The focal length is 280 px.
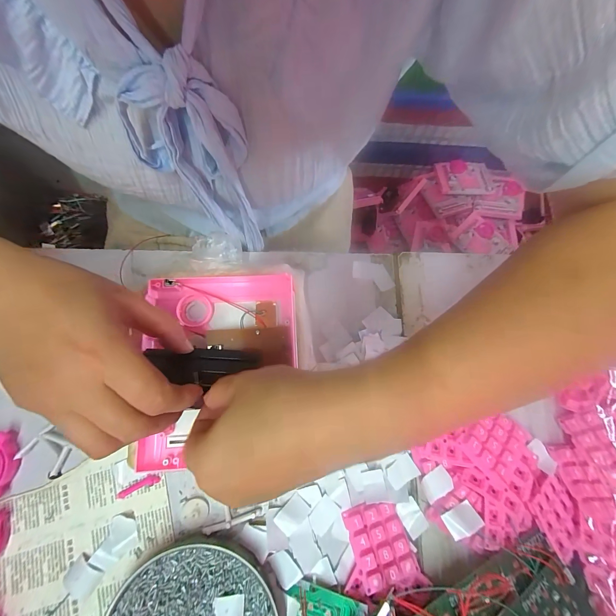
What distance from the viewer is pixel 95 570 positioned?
0.239 m

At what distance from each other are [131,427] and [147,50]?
0.209 m

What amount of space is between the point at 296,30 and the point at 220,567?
0.387 meters

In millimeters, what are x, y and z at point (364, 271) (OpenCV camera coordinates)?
(64, -42, 323)

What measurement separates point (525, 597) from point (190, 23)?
450 mm

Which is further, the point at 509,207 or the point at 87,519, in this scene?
the point at 509,207

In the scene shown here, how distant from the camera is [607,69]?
112 millimetres

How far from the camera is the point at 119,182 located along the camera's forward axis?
0.236 metres

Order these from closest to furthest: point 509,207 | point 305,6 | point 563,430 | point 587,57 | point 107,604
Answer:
point 587,57 < point 305,6 < point 107,604 < point 563,430 < point 509,207

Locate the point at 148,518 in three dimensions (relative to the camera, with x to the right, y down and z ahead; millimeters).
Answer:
(-143, 189, 253)

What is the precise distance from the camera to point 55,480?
0.833 ft

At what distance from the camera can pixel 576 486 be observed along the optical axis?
0.253 m

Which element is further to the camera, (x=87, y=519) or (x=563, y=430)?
(x=563, y=430)

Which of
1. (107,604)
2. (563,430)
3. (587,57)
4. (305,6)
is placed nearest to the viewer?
(587,57)

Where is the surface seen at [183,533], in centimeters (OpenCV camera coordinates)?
(-11.1, 20.2, 25.2)

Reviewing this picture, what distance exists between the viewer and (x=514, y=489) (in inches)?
9.57

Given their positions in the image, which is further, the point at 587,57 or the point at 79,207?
the point at 79,207

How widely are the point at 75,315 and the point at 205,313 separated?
12.5 centimetres

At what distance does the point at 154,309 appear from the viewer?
0.660 feet

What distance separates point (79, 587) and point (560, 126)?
455 millimetres

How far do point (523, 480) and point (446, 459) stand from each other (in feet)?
0.220

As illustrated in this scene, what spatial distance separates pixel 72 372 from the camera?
148mm

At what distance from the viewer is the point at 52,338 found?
14.7 centimetres
